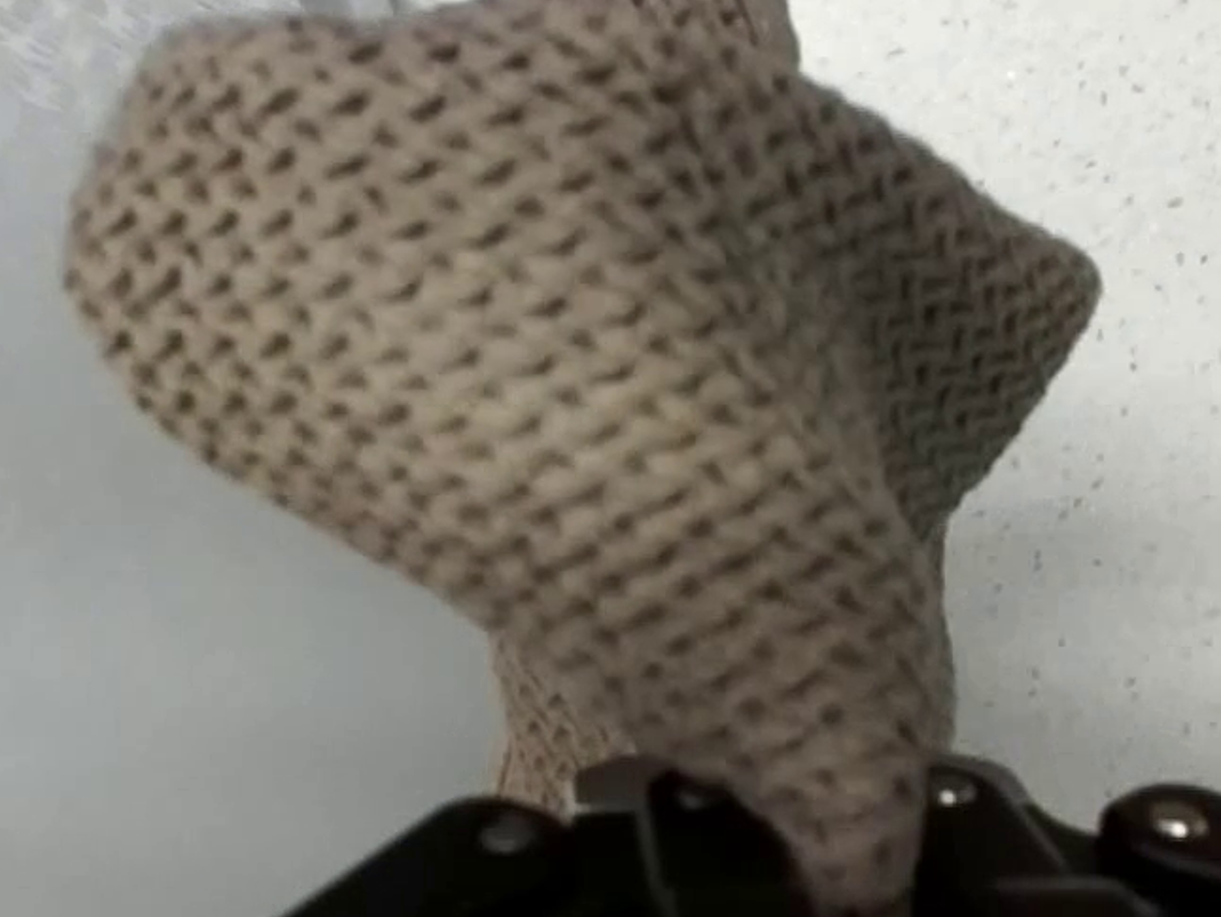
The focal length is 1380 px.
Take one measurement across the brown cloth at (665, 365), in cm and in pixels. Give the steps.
True span ~ 6.0 cm
Edge pixels: (452, 603), (883, 124)
Span in pixels = sqrt((883 - 452)**2 + (603 - 124)**2) = 644 px
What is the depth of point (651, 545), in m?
0.12
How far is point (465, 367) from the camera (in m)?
0.11
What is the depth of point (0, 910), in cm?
38.3
